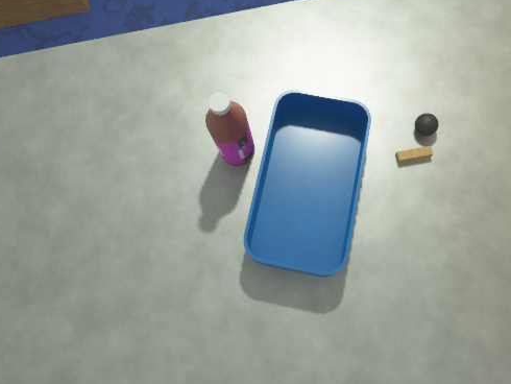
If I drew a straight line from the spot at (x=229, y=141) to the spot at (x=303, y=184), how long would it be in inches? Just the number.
7
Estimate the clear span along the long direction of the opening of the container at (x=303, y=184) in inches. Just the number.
12
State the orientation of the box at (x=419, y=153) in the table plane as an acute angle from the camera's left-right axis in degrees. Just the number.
9
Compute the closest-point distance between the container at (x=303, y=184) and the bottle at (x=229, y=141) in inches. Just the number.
1
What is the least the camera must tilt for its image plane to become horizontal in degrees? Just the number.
15
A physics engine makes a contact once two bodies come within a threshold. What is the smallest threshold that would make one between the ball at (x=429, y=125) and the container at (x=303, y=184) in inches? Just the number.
4
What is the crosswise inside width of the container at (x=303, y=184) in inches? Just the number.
6
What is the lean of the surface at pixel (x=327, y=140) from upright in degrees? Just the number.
90
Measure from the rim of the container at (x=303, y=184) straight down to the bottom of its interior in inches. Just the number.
3
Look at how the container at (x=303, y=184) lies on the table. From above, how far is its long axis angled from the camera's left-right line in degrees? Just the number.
77
